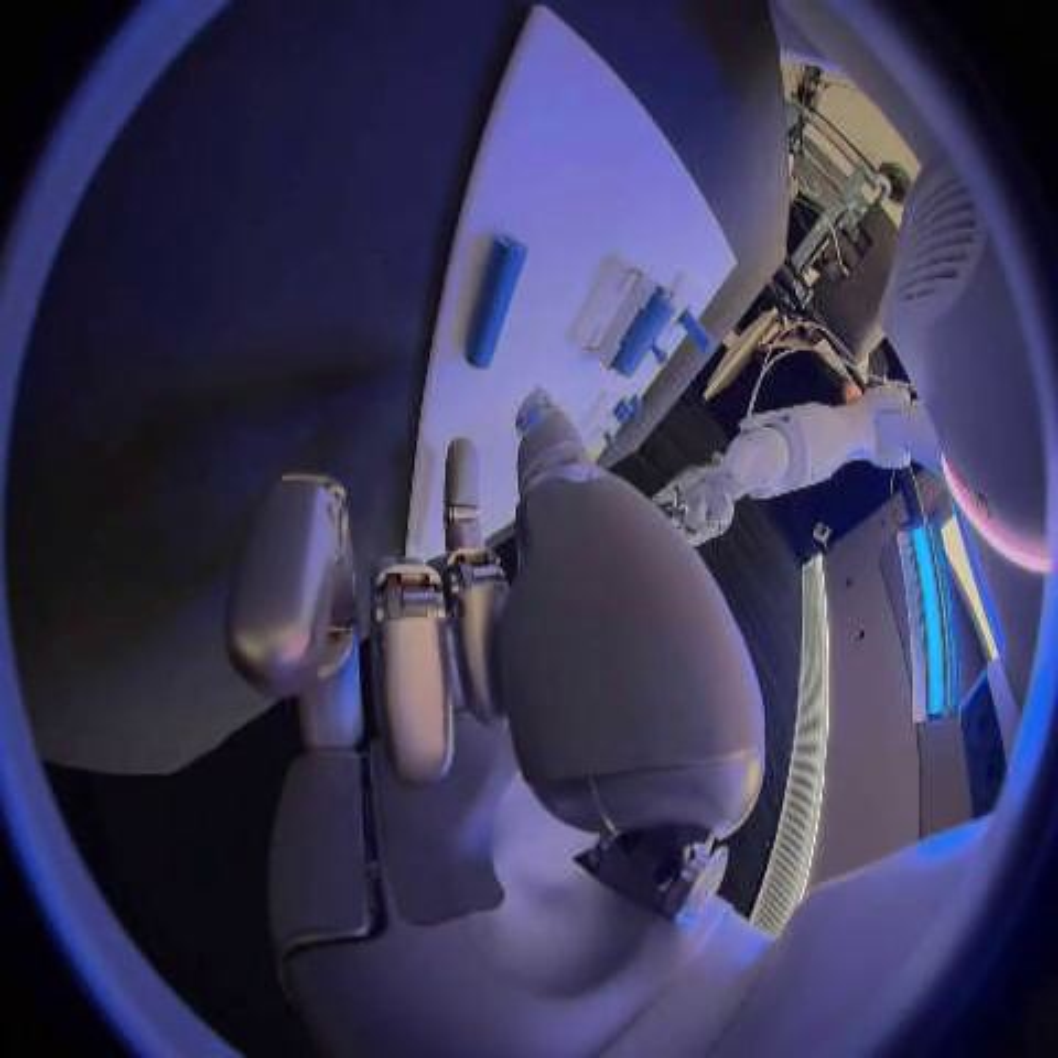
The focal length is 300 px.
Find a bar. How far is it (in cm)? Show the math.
Location: (494, 300)
Edges: (475, 367), (511, 239)
Apparent span = √((511 − 475)² + (367 − 239)²) = 133 px
True span ≈ 4.8 cm
Depth = focal length × true span ÷ apparent span = 300 × 4.8 ÷ 133 = 10.8 cm
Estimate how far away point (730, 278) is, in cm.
29.5
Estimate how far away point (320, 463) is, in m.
0.126
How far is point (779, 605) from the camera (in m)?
1.683
